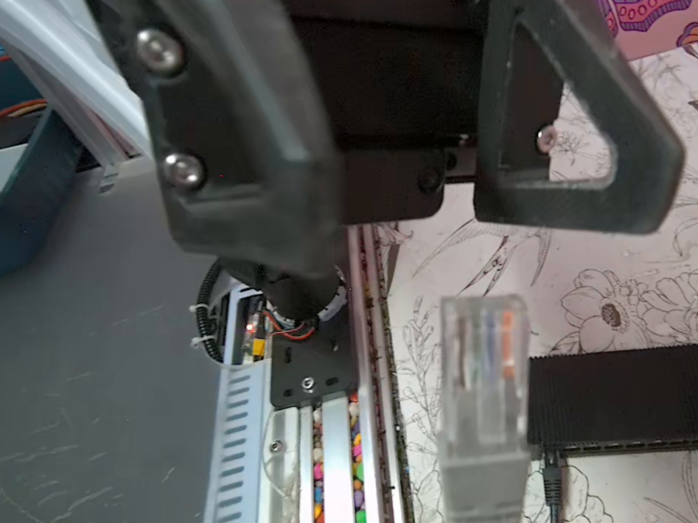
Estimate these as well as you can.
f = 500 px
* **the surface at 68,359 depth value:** 21 in
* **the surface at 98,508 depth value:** 17 in
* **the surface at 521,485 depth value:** 3 in
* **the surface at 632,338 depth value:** 14 in
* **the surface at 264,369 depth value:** 18 in
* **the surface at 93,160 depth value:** 29 in
